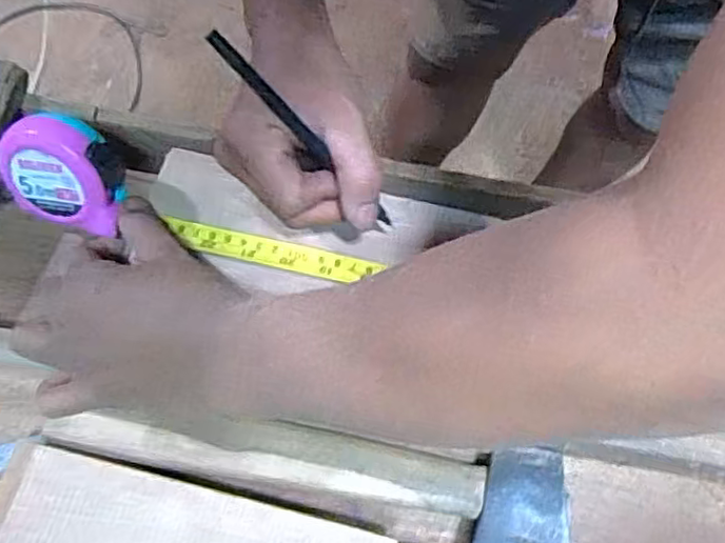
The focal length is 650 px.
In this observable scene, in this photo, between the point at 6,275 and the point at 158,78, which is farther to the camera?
the point at 158,78

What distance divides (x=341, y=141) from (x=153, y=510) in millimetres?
250

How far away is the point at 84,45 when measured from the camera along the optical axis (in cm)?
137.3

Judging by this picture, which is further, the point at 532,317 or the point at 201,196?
the point at 201,196

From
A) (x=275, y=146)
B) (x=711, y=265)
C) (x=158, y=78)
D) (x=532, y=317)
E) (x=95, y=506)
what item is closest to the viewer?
(x=711, y=265)

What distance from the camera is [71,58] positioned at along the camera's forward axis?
4.461 feet

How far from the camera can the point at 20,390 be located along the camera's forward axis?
19.01 inches

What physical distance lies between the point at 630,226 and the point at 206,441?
1.155ft

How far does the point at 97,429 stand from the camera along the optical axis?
43.7 centimetres

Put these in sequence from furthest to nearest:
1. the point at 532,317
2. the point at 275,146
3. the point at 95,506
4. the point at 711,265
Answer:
the point at 95,506 → the point at 275,146 → the point at 532,317 → the point at 711,265

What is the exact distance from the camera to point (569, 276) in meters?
0.16

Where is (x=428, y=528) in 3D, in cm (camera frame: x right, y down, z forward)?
(4.7, 17.9, 43.7)

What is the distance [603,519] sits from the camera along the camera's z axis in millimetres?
428

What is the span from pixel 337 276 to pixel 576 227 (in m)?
0.25

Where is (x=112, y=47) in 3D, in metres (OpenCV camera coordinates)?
(-0.482, -0.435, 1.366)

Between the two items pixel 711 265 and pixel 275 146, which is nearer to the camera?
pixel 711 265

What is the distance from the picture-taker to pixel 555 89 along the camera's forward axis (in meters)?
1.24

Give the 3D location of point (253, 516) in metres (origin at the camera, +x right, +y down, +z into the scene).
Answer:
(-0.066, 0.152, 0.400)

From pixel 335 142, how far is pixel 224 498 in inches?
8.94

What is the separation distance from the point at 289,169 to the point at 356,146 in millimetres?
38

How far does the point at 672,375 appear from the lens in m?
0.14

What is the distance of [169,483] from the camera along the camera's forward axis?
1.337ft

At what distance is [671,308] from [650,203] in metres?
0.02
